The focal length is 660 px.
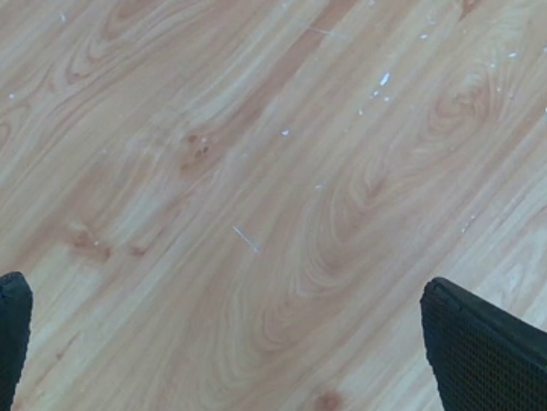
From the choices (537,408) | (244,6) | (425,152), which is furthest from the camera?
(244,6)

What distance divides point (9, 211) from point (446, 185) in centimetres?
26.9

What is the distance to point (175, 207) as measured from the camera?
399 millimetres

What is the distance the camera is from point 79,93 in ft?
1.38

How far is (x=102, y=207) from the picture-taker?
1.317 ft

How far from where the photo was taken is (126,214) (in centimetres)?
40.0

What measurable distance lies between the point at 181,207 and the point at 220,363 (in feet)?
0.32

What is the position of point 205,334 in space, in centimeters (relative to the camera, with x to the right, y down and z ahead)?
(-4.0, 7.5, 37.9)

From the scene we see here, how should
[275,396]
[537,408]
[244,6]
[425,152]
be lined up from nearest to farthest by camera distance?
[537,408] < [275,396] < [425,152] < [244,6]

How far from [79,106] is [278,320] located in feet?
0.62

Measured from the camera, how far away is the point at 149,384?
0.37m

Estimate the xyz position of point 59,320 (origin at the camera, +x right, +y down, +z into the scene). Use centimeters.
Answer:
(-12.9, 6.9, 38.5)

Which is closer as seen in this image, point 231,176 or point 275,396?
point 275,396

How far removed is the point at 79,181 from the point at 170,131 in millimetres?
66

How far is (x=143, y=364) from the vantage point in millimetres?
376

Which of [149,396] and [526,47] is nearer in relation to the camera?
[149,396]

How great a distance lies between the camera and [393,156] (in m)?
0.40

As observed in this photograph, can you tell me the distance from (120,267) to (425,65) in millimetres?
225

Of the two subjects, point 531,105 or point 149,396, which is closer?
point 149,396

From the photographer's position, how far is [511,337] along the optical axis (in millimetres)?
107

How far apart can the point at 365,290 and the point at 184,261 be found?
4.25 inches

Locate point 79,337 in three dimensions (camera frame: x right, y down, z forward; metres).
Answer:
(-0.116, 0.078, 0.382)

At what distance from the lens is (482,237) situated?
0.39m
